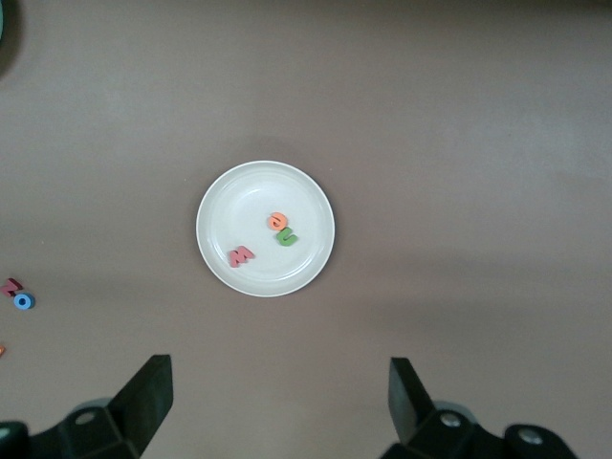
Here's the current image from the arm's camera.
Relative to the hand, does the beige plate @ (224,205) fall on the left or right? left
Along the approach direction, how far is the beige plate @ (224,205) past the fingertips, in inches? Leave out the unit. 15.3
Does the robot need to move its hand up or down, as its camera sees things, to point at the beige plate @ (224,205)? up
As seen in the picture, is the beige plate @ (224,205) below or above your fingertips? above
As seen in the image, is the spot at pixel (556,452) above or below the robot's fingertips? below
